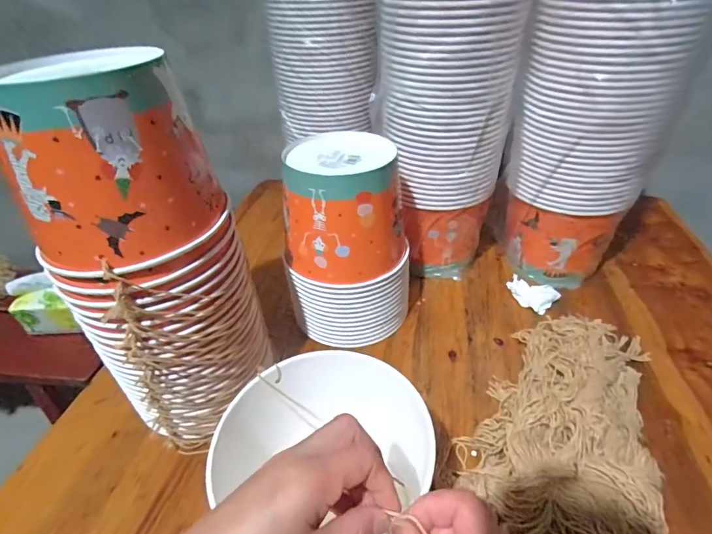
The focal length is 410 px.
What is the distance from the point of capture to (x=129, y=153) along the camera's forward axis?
11.38 inches

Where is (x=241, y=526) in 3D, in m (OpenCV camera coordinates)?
(-0.057, 0.128, 0.202)

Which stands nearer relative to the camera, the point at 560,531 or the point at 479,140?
the point at 560,531

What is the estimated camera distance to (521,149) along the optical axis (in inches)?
21.07

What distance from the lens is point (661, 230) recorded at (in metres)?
0.716

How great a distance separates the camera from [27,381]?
875mm

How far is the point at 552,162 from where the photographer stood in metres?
0.510

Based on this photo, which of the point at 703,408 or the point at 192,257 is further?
the point at 703,408

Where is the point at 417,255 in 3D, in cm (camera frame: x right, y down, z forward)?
(9.3, -1.7, 62.4)

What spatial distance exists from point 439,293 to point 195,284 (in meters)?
0.373

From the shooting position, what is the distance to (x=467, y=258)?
2.123ft

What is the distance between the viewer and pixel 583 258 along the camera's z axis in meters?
0.586

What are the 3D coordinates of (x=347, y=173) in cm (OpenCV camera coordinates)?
(-0.9, -9.8, 43.0)

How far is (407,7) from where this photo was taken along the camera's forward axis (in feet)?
1.453

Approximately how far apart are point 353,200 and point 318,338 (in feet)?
0.708

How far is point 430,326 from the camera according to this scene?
1.862 feet

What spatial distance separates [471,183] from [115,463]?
534 mm

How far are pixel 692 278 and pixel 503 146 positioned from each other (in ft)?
1.162

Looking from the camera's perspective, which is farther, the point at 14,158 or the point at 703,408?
the point at 703,408

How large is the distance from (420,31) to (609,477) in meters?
0.468

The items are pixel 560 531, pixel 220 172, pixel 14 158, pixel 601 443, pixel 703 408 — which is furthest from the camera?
pixel 220 172

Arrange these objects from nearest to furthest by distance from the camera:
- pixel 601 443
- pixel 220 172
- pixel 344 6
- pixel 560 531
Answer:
pixel 560 531
pixel 601 443
pixel 344 6
pixel 220 172

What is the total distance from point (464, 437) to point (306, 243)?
10.73 inches
